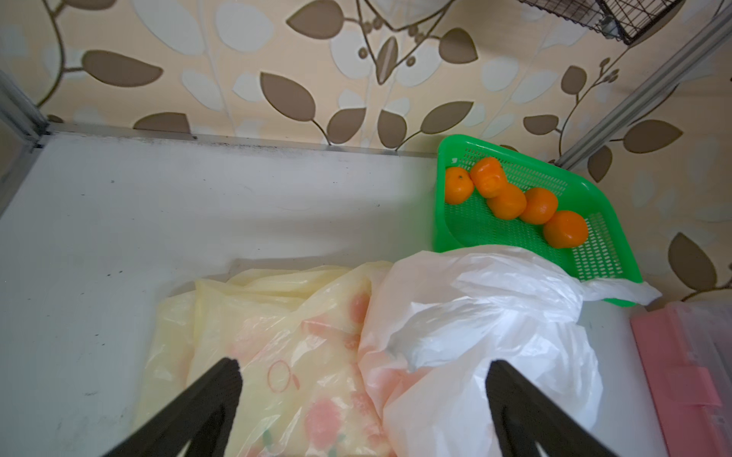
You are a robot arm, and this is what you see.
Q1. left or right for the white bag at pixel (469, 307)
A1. I'd say right.

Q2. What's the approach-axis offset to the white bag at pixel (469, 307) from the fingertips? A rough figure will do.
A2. The white bag at pixel (469, 307) is 0.10 m ahead.

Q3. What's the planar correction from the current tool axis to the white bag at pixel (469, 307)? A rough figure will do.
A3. To line the gripper up with the white bag at pixel (469, 307) in its own frame, it should move 0.09 m to the right and 0.06 m down.

